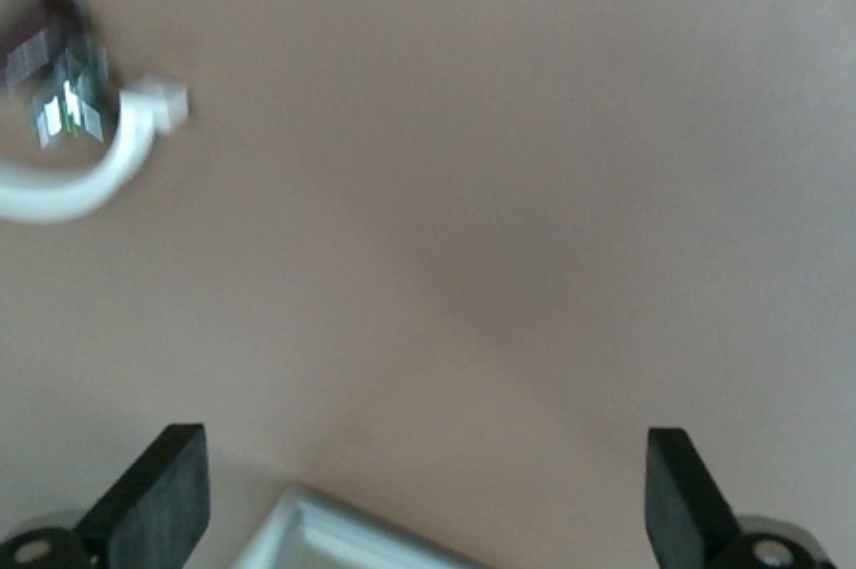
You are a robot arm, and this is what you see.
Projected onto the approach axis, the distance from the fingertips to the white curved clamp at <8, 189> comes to 0.269m.
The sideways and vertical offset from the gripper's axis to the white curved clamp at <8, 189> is 0.260m left and 0.037m up.
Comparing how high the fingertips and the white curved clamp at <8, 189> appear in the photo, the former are lower.
